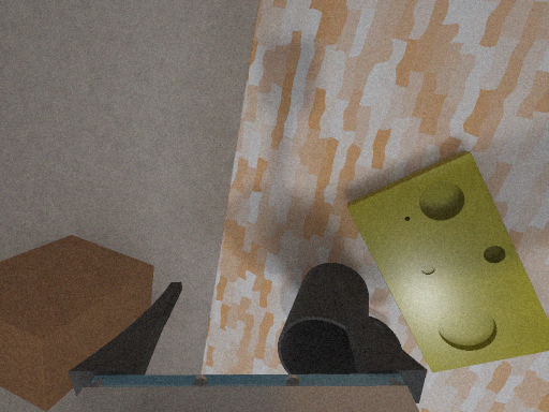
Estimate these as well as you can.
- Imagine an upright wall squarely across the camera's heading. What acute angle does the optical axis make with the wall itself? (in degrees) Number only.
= 23
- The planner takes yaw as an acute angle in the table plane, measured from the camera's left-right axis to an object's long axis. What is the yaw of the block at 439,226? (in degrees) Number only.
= 60
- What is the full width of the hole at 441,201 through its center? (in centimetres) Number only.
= 4
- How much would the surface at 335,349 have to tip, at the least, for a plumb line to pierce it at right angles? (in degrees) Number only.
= 90
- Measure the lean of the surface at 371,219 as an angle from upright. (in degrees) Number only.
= 90
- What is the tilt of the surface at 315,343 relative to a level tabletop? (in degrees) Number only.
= 90
